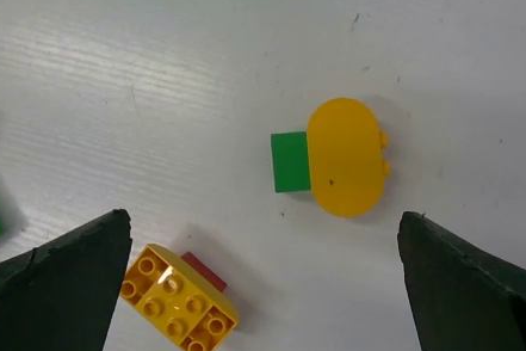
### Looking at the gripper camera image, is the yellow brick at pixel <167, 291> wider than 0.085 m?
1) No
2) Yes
1

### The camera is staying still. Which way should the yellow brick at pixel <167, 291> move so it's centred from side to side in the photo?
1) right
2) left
1

